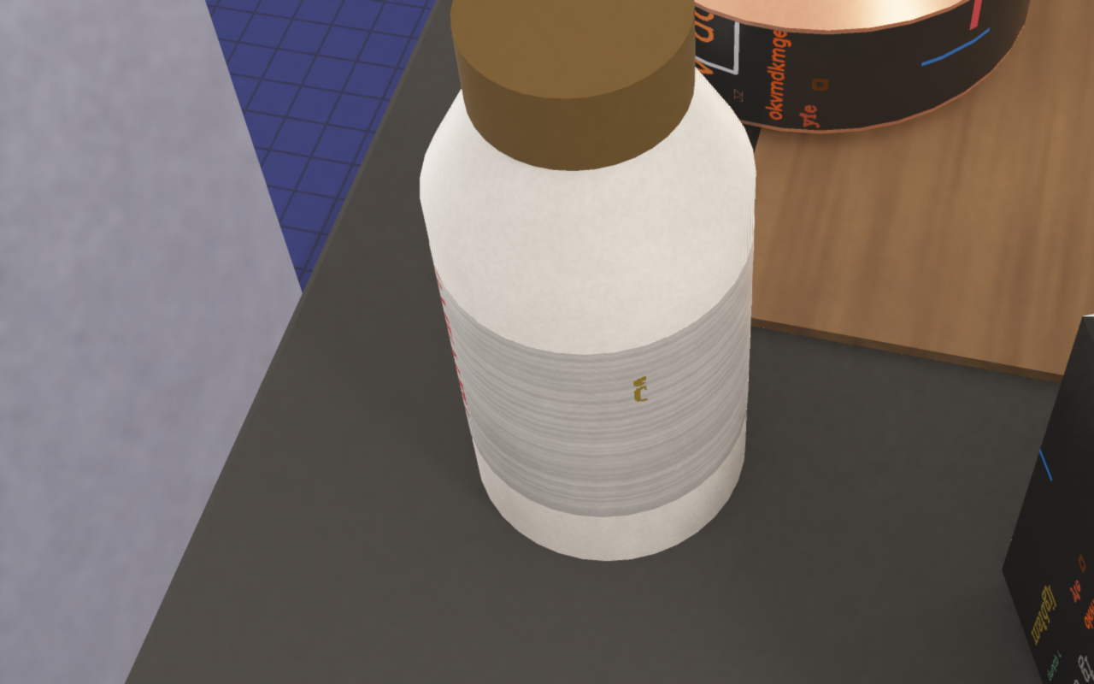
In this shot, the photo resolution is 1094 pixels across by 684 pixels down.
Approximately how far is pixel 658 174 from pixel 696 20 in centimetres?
10.0

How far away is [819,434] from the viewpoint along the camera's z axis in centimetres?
28.5

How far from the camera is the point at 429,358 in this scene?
0.986 ft

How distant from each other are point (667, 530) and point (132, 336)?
77.6 cm

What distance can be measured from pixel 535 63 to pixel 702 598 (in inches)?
4.15

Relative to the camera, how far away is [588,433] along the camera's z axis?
0.793 ft

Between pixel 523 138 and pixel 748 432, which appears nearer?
pixel 523 138

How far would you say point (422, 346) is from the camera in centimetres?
30.2

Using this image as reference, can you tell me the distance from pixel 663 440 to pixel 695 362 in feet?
0.056

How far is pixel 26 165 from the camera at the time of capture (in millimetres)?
849

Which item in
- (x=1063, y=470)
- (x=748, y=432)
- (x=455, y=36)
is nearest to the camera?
(x=455, y=36)

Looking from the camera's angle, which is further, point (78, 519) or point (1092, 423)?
point (78, 519)

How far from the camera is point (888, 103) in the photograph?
0.309 metres

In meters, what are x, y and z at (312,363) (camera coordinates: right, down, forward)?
(-0.042, 0.004, 0.302)

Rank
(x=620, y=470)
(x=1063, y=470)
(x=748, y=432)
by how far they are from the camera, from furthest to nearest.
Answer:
(x=748, y=432) → (x=620, y=470) → (x=1063, y=470)

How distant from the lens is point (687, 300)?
0.222m

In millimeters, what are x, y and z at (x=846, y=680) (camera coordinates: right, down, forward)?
(47, 53, 260)

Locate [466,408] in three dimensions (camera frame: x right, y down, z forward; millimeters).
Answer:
(-13, 11, 265)

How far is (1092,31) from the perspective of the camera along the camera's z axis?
330 mm

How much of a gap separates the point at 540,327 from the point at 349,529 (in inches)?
2.98

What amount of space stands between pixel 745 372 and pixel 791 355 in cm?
3.9

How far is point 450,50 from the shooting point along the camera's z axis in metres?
0.344
